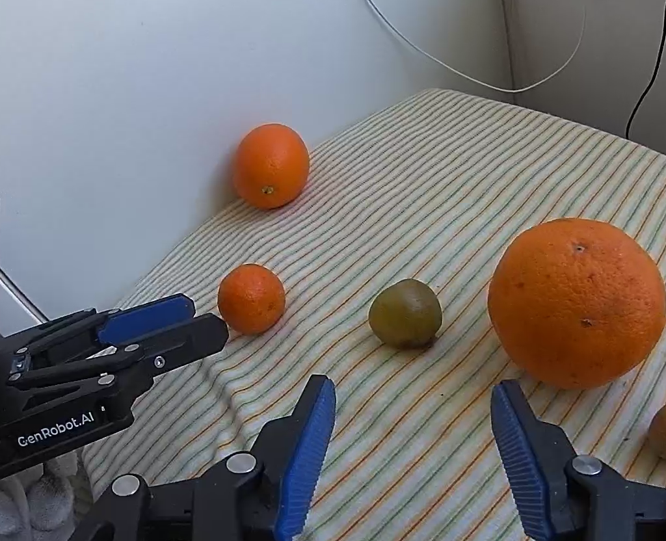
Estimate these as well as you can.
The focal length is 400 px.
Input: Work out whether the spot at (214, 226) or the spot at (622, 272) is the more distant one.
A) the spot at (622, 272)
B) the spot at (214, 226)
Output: B
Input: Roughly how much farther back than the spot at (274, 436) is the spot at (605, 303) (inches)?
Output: 0.8 inches
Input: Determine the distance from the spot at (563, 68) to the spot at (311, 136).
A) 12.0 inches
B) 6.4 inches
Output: A
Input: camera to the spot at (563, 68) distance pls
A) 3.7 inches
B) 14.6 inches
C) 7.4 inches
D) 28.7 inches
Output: B
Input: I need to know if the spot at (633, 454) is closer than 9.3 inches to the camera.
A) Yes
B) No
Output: A
